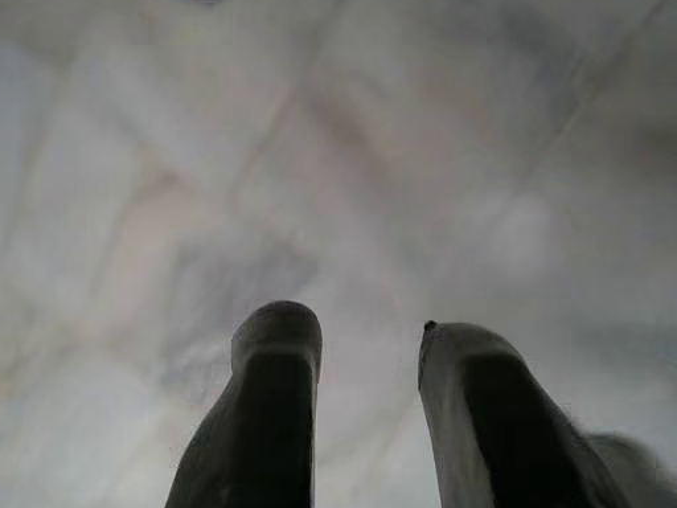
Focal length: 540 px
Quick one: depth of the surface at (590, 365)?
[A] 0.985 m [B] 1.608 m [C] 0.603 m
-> C
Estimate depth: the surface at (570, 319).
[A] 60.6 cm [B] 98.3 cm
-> A
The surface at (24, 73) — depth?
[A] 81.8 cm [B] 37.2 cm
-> A
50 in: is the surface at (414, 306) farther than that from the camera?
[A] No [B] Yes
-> A
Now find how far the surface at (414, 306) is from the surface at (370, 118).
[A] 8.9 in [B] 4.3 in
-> A
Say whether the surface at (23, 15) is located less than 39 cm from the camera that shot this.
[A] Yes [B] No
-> B
